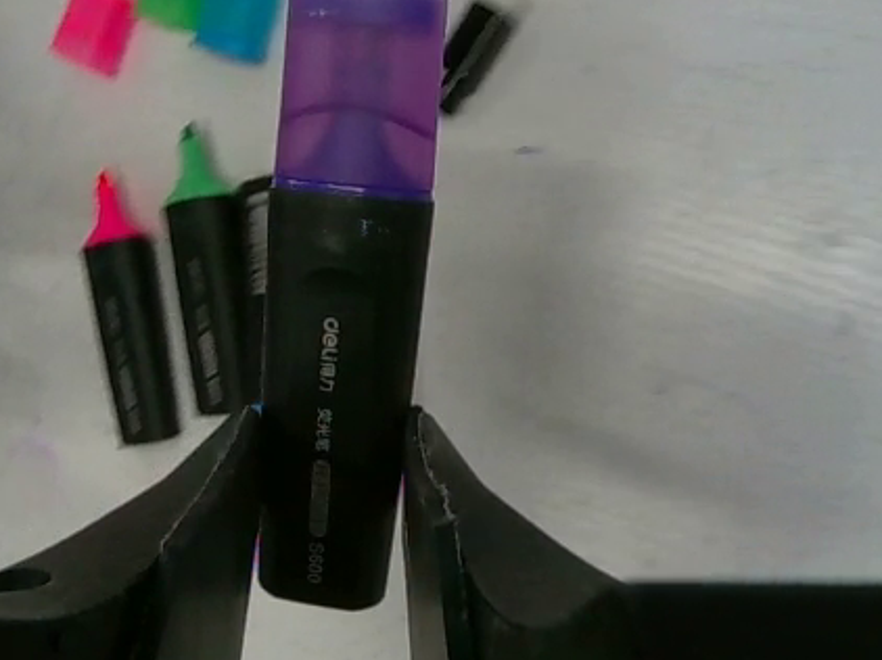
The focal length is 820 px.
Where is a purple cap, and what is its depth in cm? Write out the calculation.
Position in the image: (364, 42)
Endpoints: (282, 81), (438, 95)
Size in the image = √((438 − 282)² + (95 − 81)²) = 157 px
Real size ≈ 2.5 cm
Depth = focal length × real size ÷ size in the image = 820 × 2.5 ÷ 157 = 13.1 cm
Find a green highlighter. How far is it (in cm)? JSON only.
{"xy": [203, 209], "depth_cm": 27.1}
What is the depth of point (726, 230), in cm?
21.8
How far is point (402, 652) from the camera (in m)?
0.26
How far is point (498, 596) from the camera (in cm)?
6.9
